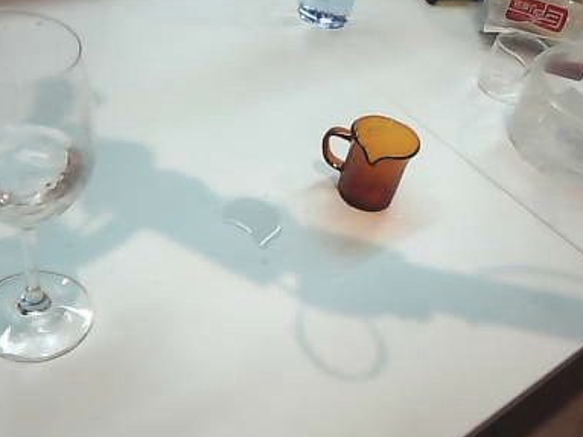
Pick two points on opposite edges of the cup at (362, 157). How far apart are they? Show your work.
Real span ≈ 7.6 cm
Endpoints: (342, 195), (385, 118)
Span in pixels = √((385 − 342)² + (195 − 118)²) = 88 px
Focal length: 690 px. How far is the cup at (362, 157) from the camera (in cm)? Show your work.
Distance = focal length × real span / span in pixels = 690 × 7.6 / 88 = 59.6 cm
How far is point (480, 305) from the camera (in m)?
0.544
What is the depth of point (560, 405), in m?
1.335
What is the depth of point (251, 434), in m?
0.430
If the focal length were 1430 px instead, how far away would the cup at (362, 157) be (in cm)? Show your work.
Distance = focal length × real span / span in pixels = 1430 × 7.6 / 88 = 123.5 cm
